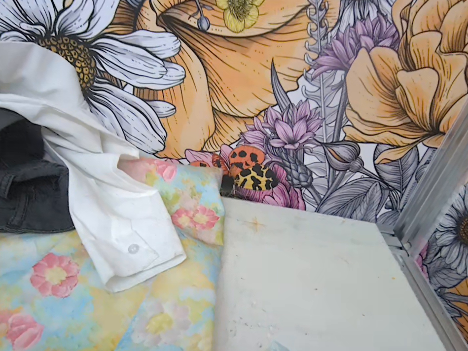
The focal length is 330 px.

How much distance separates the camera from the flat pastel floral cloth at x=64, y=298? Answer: 30.3 cm
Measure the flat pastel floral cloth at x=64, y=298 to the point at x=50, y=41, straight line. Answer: 31.2 cm
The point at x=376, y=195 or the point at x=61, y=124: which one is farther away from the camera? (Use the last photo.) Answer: the point at x=376, y=195
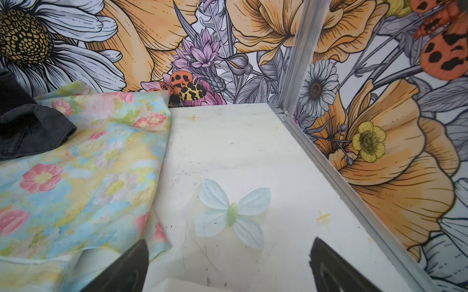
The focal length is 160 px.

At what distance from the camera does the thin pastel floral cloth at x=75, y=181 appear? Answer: 23.0 cm
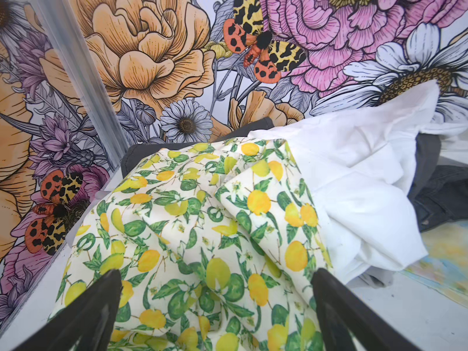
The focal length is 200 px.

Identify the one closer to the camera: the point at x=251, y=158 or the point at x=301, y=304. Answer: the point at x=301, y=304
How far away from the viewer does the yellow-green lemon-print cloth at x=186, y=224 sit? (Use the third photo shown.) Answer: 17.7 cm
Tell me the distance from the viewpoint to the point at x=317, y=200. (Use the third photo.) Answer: 23.0 cm
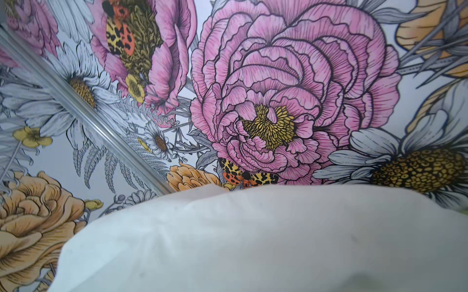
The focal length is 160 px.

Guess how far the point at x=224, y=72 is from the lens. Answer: 28.5 cm
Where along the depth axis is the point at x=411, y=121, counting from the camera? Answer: 21.3 cm
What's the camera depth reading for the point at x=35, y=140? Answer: 44.8 cm
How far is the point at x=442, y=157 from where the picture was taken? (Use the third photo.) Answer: 36.8 cm
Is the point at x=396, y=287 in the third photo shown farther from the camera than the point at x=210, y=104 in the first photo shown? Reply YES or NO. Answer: NO
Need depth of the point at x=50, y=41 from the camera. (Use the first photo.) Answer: 43.3 cm
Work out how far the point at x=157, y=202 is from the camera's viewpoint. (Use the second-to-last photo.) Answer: 19.3 cm
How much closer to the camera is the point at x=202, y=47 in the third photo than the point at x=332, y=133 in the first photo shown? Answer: 14.3 cm
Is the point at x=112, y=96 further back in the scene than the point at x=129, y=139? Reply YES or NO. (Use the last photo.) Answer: NO
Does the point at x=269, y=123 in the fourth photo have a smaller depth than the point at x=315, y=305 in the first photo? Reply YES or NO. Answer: YES
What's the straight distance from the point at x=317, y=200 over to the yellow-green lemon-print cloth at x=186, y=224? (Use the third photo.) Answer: 14.7 cm
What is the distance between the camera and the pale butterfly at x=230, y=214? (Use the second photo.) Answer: 21.6 cm
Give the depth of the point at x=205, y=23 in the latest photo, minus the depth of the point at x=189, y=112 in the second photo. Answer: -14.1 cm
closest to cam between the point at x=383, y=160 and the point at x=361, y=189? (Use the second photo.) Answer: the point at x=383, y=160
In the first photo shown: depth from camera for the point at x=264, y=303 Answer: 35.6 cm
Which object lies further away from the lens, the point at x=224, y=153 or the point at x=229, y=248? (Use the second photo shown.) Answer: the point at x=224, y=153
